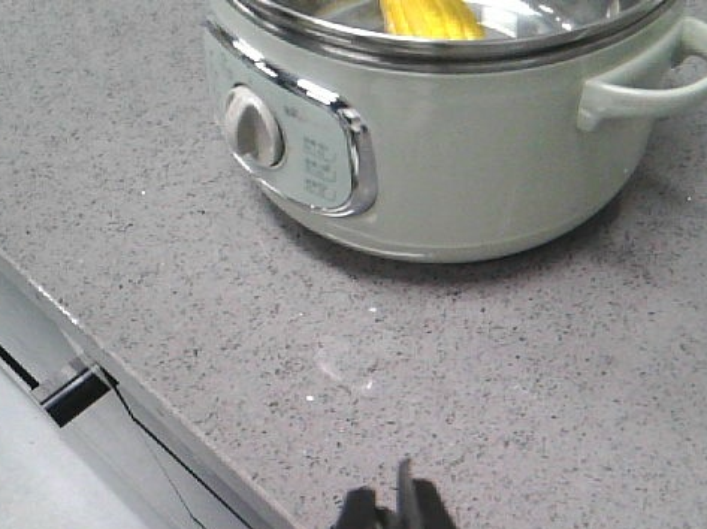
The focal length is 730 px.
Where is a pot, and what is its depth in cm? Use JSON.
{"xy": [408, 148], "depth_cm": 32.2}
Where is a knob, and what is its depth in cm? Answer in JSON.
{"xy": [253, 130], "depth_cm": 34.6}
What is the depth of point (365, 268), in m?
0.411
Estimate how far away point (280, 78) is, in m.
0.321
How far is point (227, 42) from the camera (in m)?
0.337
